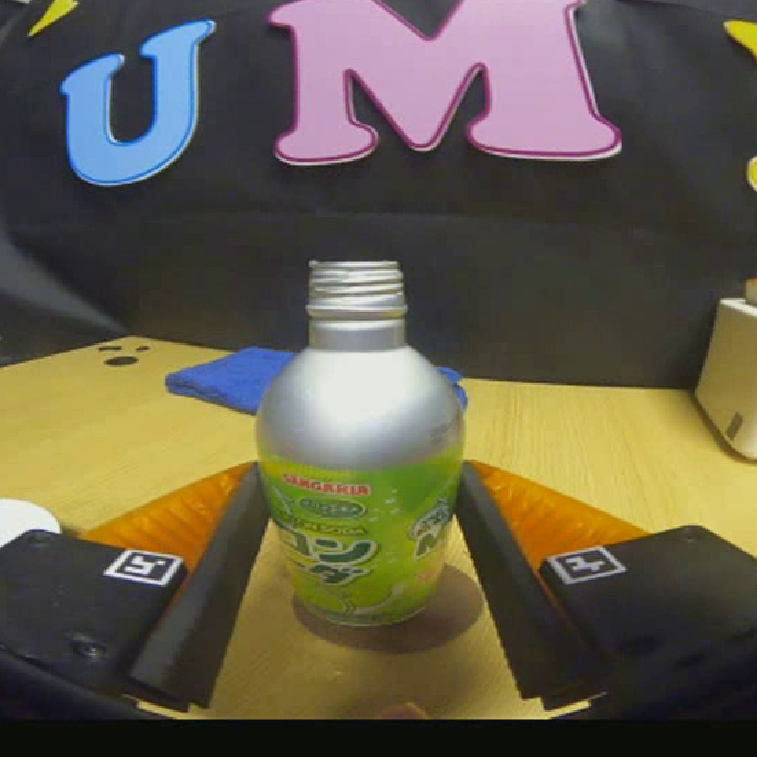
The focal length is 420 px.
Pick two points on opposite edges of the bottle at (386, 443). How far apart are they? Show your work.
True span ≈ 6.0 cm
Edge pixels: (257, 443), (462, 443)
Span in the image = 462 − 257 = 205 px
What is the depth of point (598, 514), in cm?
9.4
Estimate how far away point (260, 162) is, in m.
0.453
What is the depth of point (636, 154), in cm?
31.7
